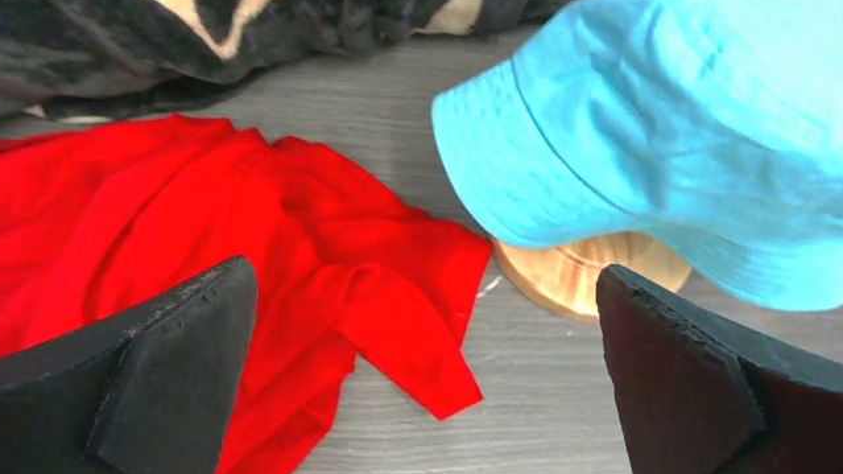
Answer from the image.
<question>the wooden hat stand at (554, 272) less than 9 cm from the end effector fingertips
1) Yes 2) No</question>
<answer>2</answer>
